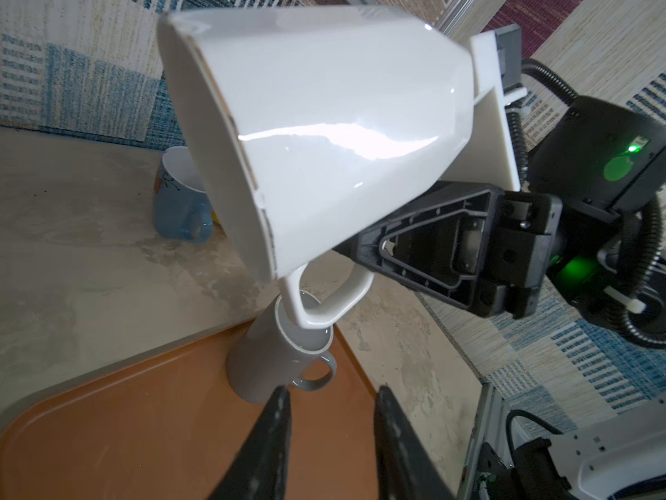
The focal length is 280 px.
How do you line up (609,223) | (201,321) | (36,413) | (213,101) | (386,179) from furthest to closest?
1. (201,321)
2. (36,413)
3. (609,223)
4. (386,179)
5. (213,101)

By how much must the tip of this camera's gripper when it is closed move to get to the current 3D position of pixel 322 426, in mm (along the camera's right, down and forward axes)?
(-14, 169, 279)

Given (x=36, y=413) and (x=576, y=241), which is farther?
(x=36, y=413)

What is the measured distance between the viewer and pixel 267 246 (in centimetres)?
7.4

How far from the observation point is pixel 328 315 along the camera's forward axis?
138mm

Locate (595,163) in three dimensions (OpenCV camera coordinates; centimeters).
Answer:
(15.4, -4.7, 16.1)

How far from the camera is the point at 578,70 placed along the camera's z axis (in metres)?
0.562

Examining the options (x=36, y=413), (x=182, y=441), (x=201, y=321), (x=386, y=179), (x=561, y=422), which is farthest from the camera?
(x=561, y=422)

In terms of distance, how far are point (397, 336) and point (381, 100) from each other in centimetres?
58.1

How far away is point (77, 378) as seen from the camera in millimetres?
259

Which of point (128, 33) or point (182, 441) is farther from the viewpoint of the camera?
point (128, 33)

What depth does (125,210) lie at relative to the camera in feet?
1.273

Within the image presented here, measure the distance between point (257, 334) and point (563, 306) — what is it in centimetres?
68.4

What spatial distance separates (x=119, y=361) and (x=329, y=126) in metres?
0.328

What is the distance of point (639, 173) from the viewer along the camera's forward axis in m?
0.154

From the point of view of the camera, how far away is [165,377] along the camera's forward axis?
0.976 ft

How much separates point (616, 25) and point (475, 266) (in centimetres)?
72.6

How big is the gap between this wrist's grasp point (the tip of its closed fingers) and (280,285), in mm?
46

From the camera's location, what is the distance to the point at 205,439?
0.288 meters

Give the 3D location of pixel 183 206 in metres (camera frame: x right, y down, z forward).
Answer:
(-0.189, -0.051, 0.356)

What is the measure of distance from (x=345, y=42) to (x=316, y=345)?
26.3 cm

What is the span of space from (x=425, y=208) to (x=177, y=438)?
30.5 centimetres

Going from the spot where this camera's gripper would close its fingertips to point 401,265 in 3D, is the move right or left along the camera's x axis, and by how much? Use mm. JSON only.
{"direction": "right", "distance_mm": 34}

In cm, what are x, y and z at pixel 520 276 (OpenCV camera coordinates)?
(9.9, 1.3, 14.7)

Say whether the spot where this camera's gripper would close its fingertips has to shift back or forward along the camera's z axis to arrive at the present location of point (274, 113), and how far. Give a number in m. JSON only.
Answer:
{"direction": "back", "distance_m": 0.030}

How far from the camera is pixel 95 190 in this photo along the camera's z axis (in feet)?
1.235

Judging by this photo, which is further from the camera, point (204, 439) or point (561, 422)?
point (561, 422)
